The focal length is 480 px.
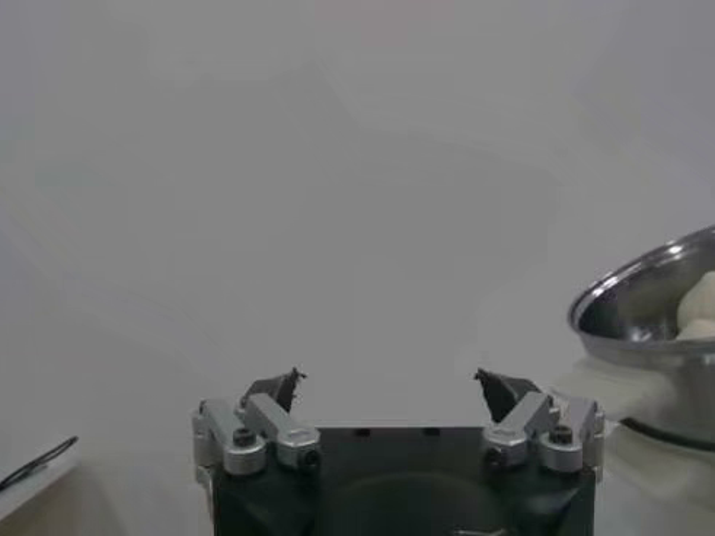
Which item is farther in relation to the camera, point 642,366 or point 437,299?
point 437,299

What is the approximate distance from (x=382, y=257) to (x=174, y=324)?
0.319 m

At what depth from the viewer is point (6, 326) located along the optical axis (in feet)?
2.348

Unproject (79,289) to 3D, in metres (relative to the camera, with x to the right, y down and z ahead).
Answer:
(-0.408, 0.031, 0.704)

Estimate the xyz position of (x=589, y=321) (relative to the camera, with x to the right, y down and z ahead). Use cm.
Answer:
(20.7, 4.7, 42.3)

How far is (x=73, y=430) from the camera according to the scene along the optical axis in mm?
724

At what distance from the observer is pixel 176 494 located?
72.5 centimetres

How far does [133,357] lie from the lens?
2.326ft

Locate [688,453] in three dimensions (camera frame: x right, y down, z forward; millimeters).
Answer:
(217, 122, 308)

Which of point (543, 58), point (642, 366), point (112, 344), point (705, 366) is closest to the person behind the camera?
point (705, 366)

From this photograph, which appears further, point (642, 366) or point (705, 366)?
point (642, 366)

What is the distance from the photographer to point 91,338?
0.710 metres

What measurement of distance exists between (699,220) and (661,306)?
300 mm

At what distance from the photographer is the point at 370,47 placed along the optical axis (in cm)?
65.0

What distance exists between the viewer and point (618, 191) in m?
0.660

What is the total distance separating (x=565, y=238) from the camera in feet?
2.184

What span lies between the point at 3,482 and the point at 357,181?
2.112 ft

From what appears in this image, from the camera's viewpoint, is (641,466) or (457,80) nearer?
(641,466)

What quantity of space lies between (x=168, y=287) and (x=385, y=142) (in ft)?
1.225

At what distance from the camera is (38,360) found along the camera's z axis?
0.718 metres

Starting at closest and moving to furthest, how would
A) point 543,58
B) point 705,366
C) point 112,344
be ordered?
point 705,366 → point 543,58 → point 112,344

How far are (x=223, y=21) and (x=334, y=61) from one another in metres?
0.162

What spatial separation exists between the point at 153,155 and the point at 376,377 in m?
0.449
